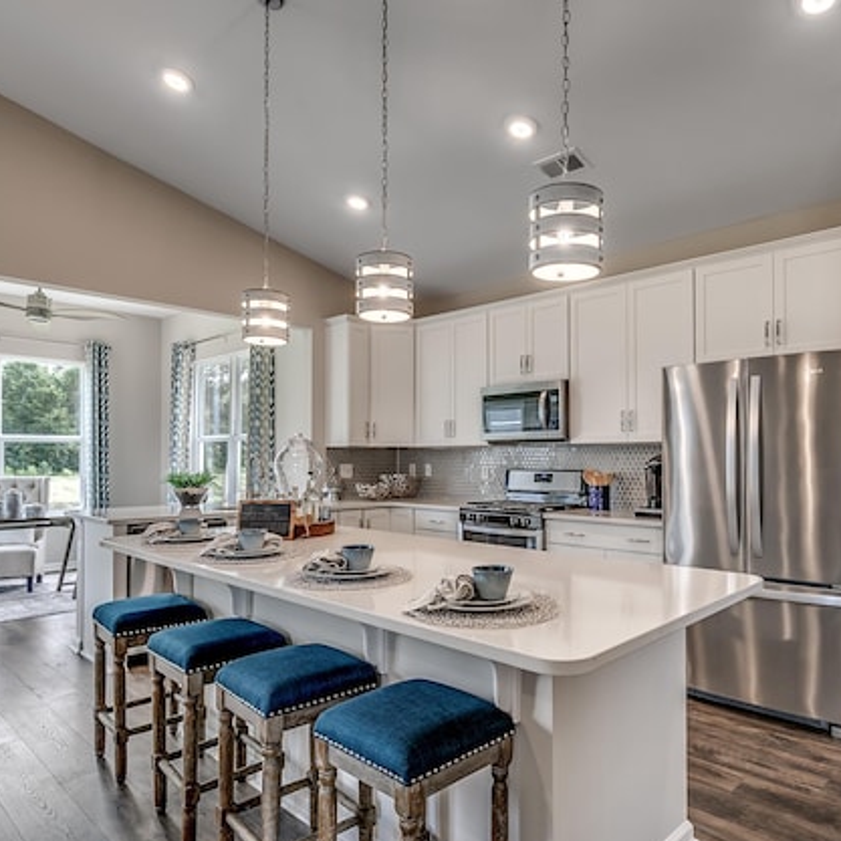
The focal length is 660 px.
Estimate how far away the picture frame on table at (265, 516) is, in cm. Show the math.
Edges: (237, 518), (293, 518)
Actual size ≈ 24.3 cm
Size in the image = 293 − 237 = 56 px
Distance from the camera = focal length × actual size ÷ size in the image = 660 × 24.3 ÷ 56 = 286.4 cm
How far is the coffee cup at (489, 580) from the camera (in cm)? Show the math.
Edges: (471, 573), (512, 573)
Actual size ≈ 10.3 cm
Size in the image = 512 − 471 = 41 px
Distance from the camera = focal length × actual size ÷ size in the image = 660 × 10.3 ÷ 41 = 165.8 cm
